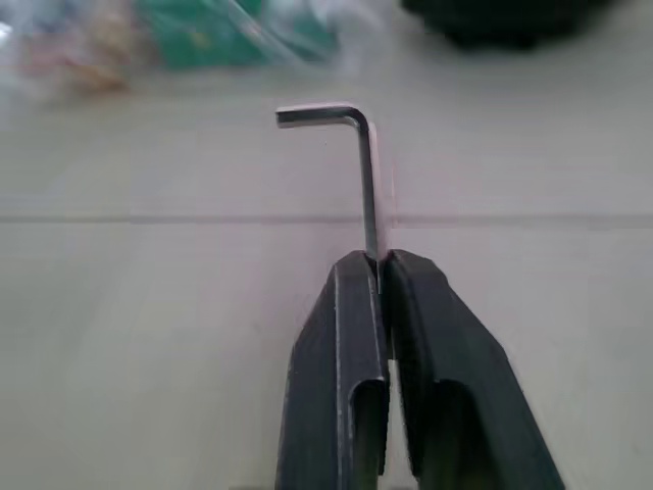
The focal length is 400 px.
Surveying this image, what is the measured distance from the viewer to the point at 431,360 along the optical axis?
0.061m

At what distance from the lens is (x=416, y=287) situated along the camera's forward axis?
2.88 inches

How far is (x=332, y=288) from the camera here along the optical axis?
0.077m

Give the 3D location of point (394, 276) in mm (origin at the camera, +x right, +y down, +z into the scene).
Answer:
(15, 6, 81)

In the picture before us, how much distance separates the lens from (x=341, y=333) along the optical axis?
0.066 metres

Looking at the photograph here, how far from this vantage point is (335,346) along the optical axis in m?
0.064

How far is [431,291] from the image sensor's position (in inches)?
2.85

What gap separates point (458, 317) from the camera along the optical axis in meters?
0.067

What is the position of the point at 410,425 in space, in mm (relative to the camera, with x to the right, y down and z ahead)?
(15, 29, 66)

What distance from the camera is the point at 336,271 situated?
0.271 ft

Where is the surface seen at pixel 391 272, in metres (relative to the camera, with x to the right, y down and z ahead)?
(0.014, 0.005, 0.082)

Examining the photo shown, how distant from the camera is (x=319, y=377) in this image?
6.0cm
